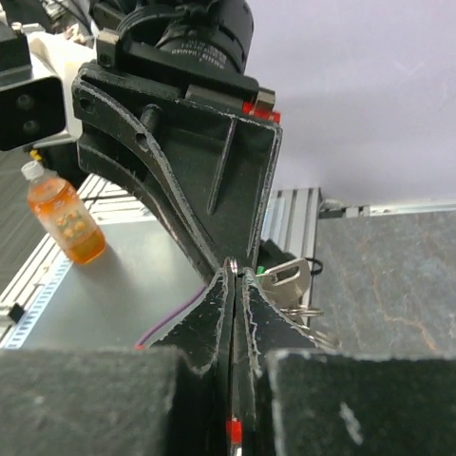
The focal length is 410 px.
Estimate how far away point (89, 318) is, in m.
0.673
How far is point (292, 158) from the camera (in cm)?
74.8
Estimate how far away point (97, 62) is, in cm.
19.4
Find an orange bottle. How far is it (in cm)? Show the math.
Position in the image: (59, 209)
Edge pixels: (26, 164), (96, 257)
Size in pixels = sqrt((96 - 26)**2 + (257 - 164)**2) = 116 px
Real size ~ 20.4 cm
Depth = focal length * real size / size in pixels = 410 * 20.4 / 116 = 72.1 cm
